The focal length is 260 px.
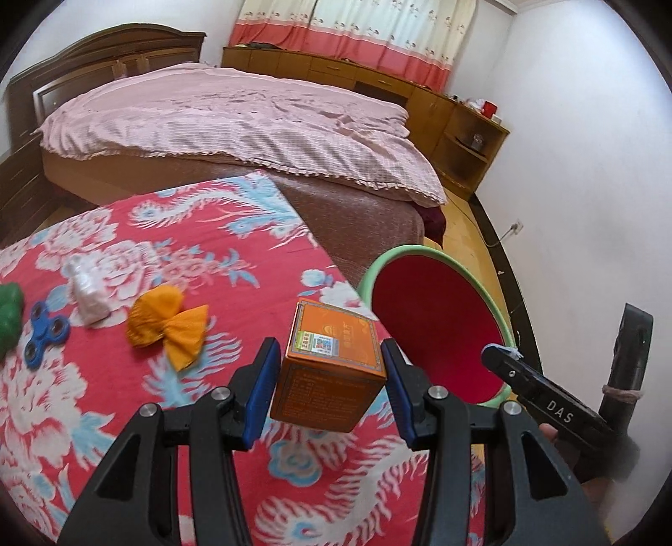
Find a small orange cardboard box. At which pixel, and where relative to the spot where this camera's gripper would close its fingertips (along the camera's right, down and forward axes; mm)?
(332, 363), offset (0, -1, -33)

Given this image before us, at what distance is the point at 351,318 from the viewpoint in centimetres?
12.8

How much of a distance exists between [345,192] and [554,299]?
1.11m

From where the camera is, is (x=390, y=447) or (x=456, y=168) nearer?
(x=390, y=447)

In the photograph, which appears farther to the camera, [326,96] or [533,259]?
[326,96]

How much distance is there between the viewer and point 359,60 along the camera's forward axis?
212.2 cm

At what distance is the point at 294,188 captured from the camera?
1.942 feet

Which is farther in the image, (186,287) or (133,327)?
(186,287)

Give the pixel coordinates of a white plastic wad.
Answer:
[88, 294]

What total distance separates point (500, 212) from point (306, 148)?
1583 mm

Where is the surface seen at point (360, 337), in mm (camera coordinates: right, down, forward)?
(13, 28, 118)

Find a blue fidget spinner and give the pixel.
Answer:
(44, 332)

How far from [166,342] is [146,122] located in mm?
911

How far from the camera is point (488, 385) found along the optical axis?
28.5cm

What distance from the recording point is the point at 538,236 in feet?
3.62

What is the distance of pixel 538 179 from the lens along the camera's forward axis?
3.746 feet

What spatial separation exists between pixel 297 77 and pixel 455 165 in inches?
75.52

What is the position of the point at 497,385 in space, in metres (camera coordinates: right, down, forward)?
(0.211, 0.138, 0.262)

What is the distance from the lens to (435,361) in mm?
449

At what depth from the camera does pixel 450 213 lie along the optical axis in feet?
5.83
